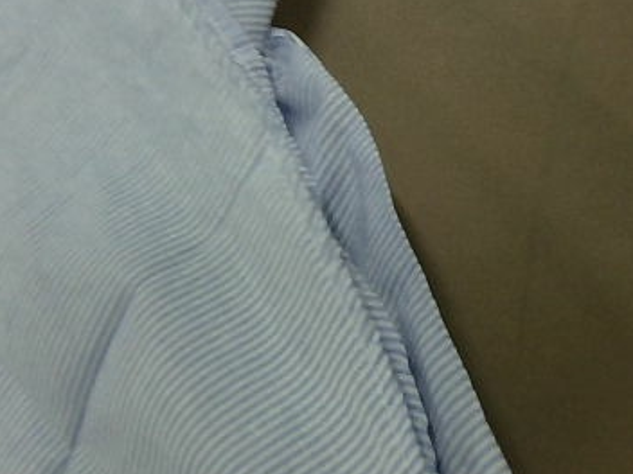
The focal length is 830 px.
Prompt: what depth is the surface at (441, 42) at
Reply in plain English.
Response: Looking through the camera, the surface at (441, 42) is about 10.2 in away.

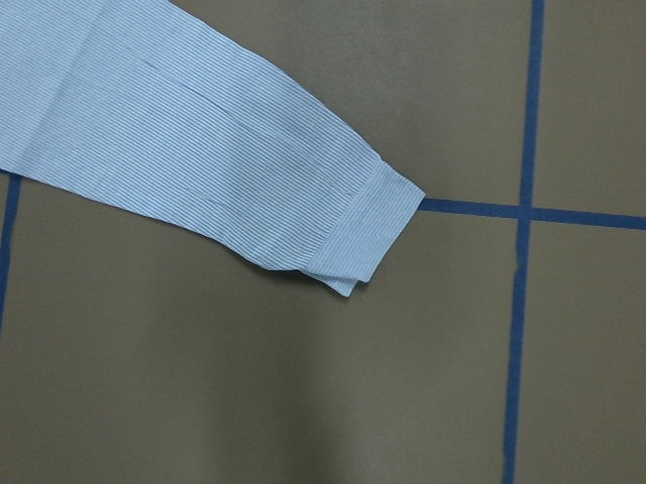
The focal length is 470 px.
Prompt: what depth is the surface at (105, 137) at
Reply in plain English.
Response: Looking through the camera, the surface at (105, 137) is about 14.5 in away.

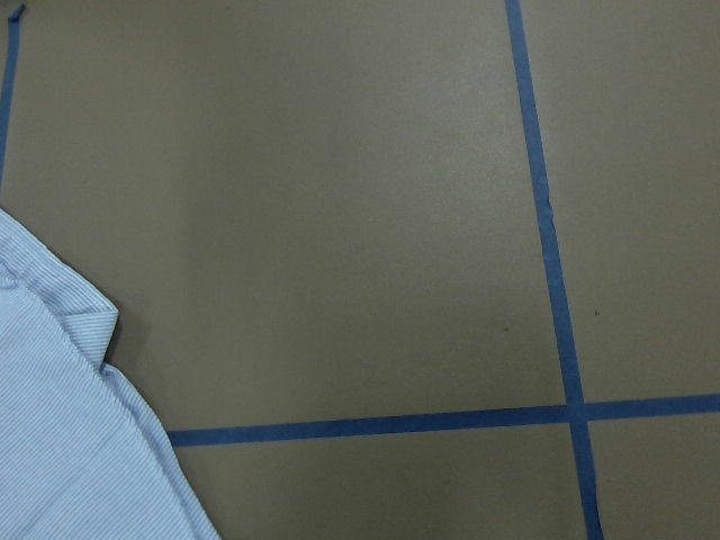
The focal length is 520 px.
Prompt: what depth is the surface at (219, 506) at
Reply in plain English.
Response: Looking through the camera, the surface at (219, 506) is about 12.4 in away.

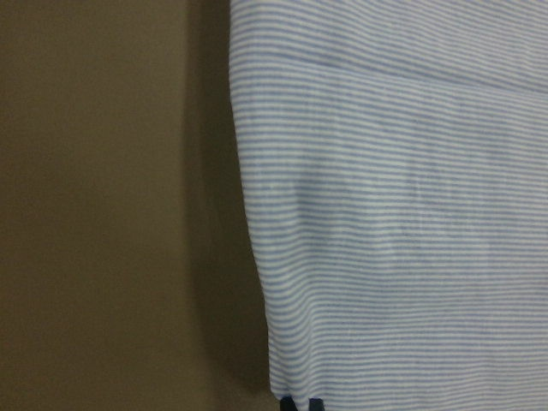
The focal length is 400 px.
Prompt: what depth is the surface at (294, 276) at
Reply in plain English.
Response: Looking through the camera, the surface at (294, 276) is about 5.7 in away.

